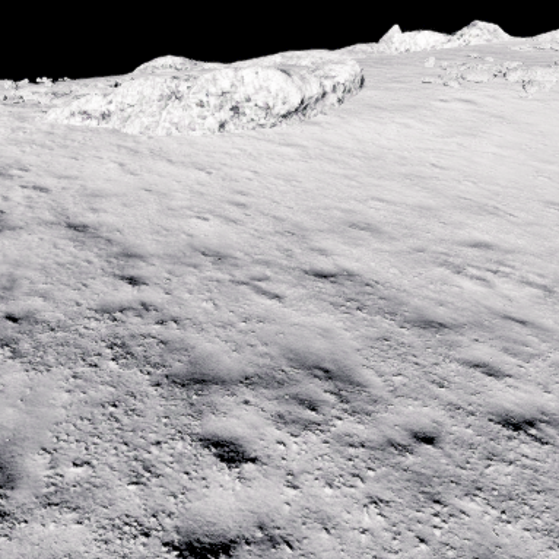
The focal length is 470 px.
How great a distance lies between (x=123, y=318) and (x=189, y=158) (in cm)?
1014

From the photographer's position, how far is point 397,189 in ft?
47.4

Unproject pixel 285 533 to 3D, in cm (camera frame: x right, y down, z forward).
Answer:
(3, 218, 446)

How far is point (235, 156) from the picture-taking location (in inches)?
646

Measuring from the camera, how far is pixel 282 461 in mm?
5147

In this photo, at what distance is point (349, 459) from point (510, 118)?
20.0m

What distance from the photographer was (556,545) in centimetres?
480

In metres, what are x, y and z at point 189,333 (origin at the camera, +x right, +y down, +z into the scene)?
(-1.37, 0.76, 7.06)

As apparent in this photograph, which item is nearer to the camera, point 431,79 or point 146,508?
point 146,508

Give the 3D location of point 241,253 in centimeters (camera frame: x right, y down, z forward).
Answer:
(-83, -60, 990)

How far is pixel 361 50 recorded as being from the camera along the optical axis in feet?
117

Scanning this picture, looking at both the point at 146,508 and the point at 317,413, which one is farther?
the point at 317,413

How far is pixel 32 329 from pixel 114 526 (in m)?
3.54

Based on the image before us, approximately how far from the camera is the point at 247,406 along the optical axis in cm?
579

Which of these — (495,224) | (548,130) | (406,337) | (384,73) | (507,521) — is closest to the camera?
(507,521)

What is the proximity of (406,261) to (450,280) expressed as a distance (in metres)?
0.98

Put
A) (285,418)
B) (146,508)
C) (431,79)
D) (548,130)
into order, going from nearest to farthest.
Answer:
(146,508), (285,418), (548,130), (431,79)

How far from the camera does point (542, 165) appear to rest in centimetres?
1672

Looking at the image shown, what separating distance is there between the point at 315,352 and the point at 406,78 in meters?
23.2

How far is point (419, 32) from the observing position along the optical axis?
3654cm

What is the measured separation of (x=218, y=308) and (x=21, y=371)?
9.89ft

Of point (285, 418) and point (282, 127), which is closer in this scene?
point (285, 418)

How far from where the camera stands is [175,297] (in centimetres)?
796
